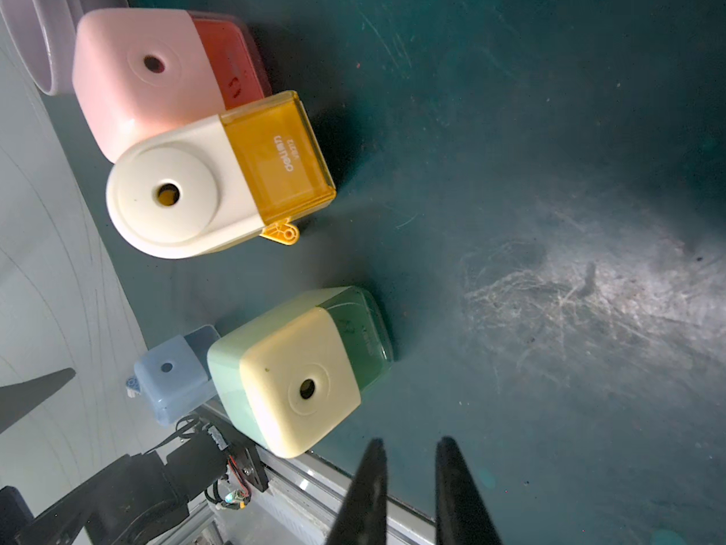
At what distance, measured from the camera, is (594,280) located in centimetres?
13.4

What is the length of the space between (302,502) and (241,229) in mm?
363

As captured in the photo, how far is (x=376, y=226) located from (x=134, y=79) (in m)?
0.13

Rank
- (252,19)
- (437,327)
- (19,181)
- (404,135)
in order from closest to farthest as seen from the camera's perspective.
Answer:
(404,135) → (437,327) → (252,19) → (19,181)

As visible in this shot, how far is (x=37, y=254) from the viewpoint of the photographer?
703 millimetres

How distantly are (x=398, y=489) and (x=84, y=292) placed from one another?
0.70m

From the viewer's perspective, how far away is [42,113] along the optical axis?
698 millimetres

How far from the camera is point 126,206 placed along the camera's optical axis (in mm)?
156

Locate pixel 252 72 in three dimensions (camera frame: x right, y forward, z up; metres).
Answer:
(-0.061, 0.215, 0.104)

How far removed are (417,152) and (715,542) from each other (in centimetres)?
18.0

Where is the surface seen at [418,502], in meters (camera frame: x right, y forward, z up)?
(0.039, 0.271, -0.144)

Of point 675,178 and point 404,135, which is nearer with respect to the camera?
point 675,178

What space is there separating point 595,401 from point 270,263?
0.23 metres

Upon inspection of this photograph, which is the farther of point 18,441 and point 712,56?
point 18,441

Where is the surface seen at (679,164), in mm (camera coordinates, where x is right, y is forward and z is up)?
(94, 104, 30)

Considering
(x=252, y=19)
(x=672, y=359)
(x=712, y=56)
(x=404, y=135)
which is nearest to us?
(x=712, y=56)

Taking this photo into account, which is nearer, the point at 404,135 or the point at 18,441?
the point at 404,135

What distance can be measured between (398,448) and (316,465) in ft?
0.46

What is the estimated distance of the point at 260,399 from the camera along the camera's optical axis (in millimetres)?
182

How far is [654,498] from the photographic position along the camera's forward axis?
0.15 m

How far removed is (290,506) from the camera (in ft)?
1.51

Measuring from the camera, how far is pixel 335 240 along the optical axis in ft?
0.78

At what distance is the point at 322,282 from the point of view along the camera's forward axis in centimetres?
26.1
